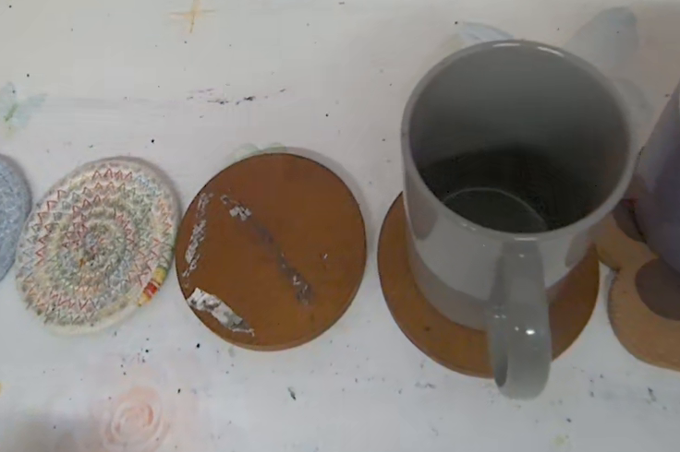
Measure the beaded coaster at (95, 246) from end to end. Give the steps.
Actual span ≈ 10.3 cm
Edges: (84, 328), (107, 158)
Apparent span = √((107 − 84)² + (328 − 158)²) = 172 px
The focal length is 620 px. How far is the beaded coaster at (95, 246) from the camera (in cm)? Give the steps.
Distance = focal length × actual span / apparent span = 620 × 10.3 / 172 = 37.1 cm
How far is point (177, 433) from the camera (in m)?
0.325
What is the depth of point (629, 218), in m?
0.322
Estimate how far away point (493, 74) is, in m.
0.256
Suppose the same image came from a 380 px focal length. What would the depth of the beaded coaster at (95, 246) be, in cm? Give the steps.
Distance = focal length × actual span / apparent span = 380 × 10.3 / 172 = 22.8 cm
